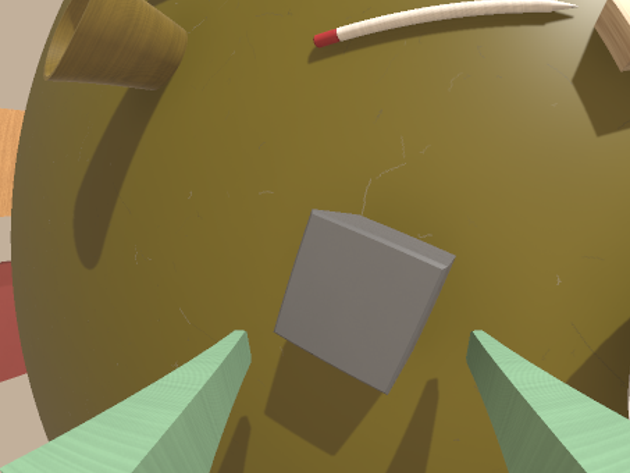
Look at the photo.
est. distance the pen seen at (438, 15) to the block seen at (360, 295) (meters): 0.130
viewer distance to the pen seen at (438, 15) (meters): 0.119
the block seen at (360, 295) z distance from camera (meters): 0.096
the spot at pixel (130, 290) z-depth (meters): 0.237
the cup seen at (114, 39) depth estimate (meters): 0.150
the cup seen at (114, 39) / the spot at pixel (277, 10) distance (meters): 0.101
